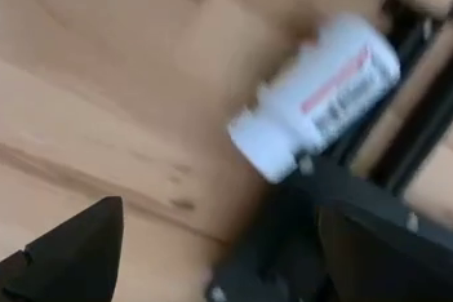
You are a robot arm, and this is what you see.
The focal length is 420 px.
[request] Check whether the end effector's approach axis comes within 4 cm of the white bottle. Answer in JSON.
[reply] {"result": false}
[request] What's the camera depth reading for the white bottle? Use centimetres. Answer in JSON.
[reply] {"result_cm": 22.1}
